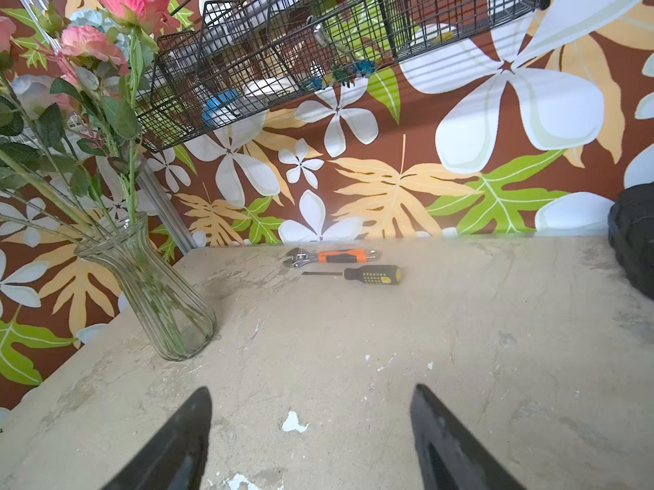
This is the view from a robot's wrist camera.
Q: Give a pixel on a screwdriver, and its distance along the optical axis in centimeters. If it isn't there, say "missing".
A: (371, 274), 43 cm
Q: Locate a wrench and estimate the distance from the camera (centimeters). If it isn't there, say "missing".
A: (329, 257), 52 cm
